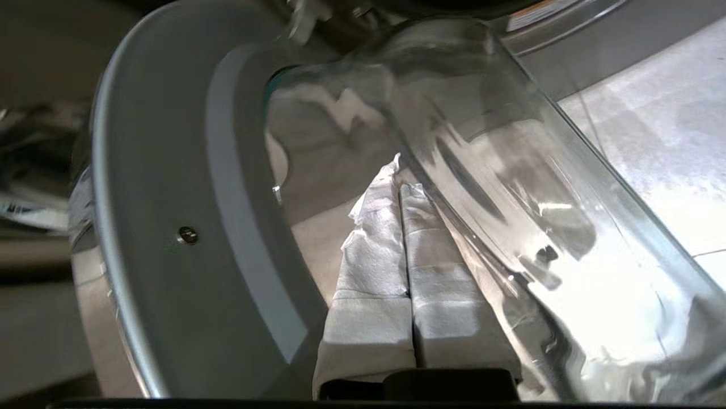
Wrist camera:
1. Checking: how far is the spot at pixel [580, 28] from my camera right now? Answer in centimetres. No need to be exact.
It's about 55 centimetres away.
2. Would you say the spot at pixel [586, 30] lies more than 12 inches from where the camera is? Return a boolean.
True
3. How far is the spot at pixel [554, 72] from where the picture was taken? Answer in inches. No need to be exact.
Roughly 25 inches.
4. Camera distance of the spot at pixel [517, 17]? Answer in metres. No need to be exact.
About 0.53 metres.
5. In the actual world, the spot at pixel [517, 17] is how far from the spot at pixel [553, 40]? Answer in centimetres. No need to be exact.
Approximately 7 centimetres.
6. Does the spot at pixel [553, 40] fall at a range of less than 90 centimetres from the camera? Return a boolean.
True
